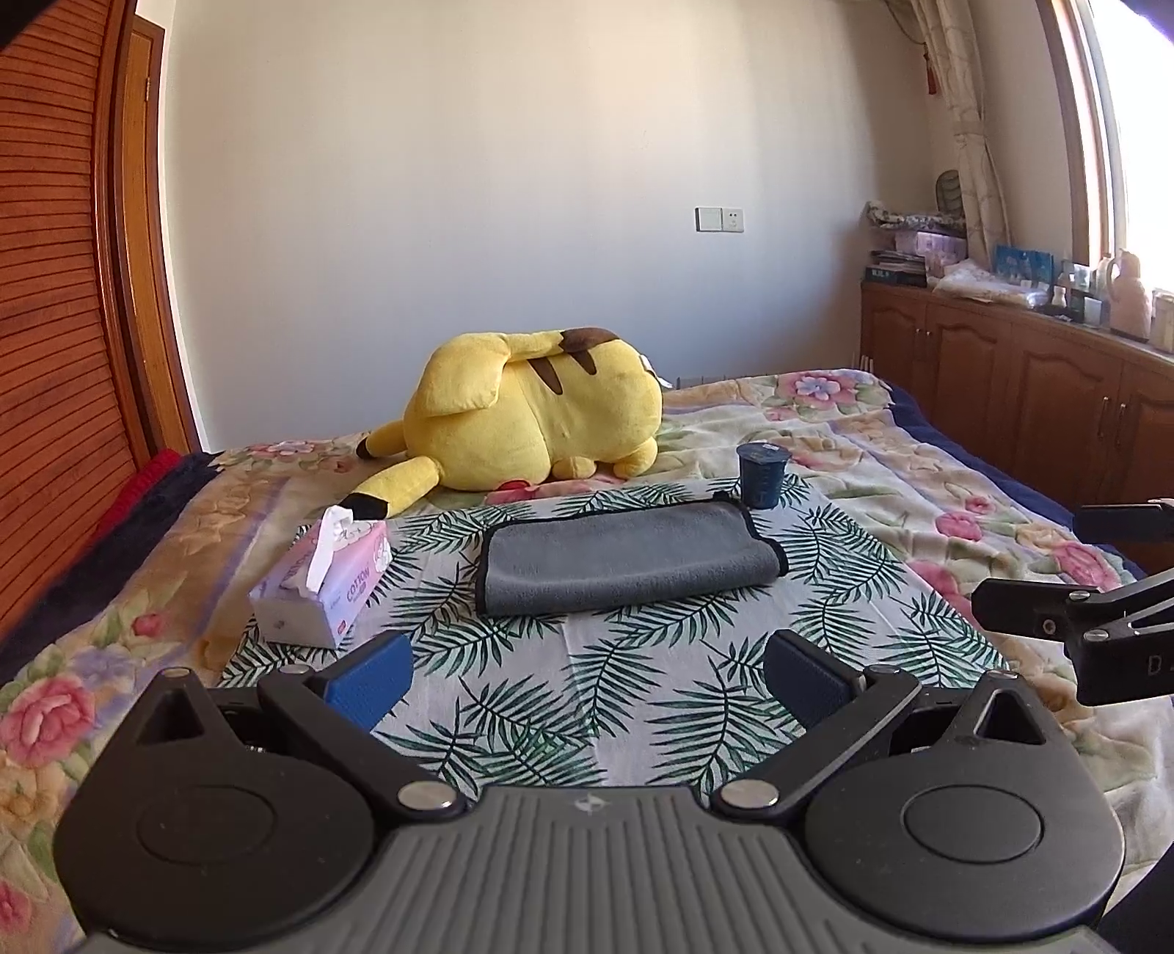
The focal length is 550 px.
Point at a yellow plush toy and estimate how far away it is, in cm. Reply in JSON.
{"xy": [529, 419], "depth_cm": 76.3}
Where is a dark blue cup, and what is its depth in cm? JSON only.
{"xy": [764, 478], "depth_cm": 62.8}
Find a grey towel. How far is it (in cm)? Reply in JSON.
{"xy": [624, 562], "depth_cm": 53.1}
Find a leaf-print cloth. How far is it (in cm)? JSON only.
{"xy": [588, 683], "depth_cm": 40.2}
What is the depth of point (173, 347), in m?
1.415
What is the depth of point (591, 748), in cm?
34.2
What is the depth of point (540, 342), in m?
0.765
